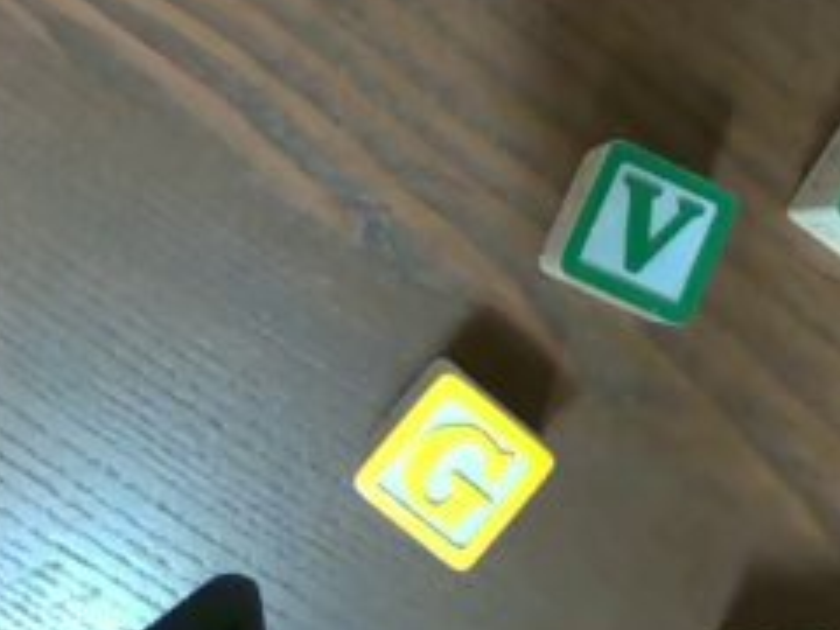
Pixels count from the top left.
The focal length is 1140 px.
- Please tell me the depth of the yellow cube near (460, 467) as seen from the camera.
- about 22.9 centimetres
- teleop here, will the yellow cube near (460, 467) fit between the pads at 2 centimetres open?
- no
